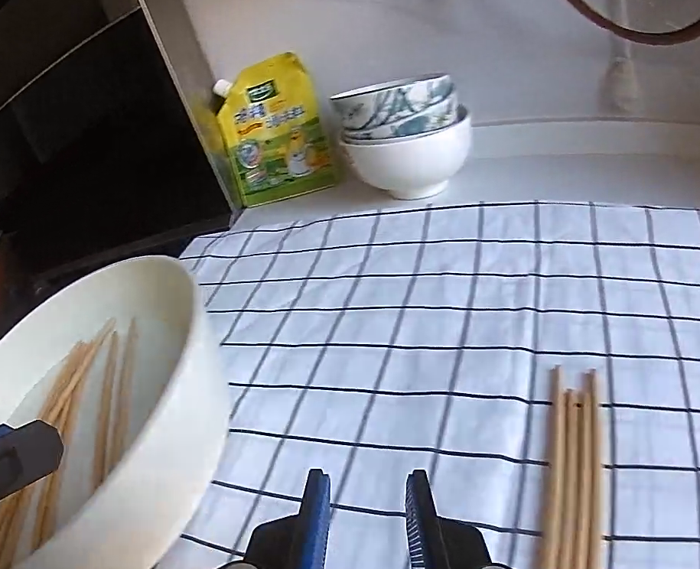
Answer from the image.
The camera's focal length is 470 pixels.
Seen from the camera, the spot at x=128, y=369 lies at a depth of 334 mm.
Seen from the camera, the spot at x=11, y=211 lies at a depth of 630 mm.
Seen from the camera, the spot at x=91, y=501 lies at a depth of 164 mm.
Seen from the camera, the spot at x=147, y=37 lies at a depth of 435 mm.
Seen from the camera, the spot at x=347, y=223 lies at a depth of 436 mm.
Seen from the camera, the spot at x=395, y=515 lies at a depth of 208 mm.
